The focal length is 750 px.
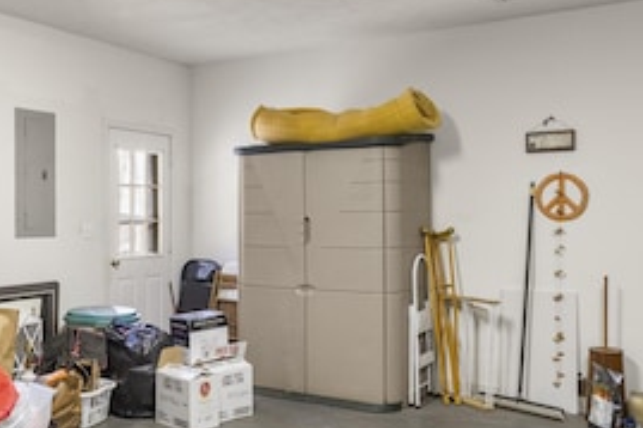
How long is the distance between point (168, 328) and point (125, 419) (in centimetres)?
194

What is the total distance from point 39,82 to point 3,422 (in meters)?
2.82

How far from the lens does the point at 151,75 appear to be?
692 centimetres

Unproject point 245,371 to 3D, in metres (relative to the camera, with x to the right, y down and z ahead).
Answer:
(-0.56, 1.14, 5.34)

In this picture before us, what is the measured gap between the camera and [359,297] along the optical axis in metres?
5.76

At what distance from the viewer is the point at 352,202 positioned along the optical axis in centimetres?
585

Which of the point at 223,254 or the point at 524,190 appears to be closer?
the point at 524,190

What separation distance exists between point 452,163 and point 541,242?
0.92 metres

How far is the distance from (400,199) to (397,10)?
137 centimetres

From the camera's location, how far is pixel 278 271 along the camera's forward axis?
20.0ft

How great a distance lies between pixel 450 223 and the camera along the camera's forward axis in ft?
20.7

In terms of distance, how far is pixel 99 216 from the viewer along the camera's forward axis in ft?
20.3

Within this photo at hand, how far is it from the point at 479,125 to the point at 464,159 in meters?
0.27

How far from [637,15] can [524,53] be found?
750 millimetres

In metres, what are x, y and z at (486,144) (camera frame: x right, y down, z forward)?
(1.23, -0.51, 6.20)

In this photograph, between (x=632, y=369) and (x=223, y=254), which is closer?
(x=632, y=369)

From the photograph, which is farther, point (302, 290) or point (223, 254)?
point (223, 254)

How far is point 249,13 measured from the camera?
223 inches

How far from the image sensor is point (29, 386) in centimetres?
428

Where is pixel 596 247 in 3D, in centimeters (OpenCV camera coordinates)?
(194, 27, 582)

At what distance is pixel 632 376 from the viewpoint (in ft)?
18.5
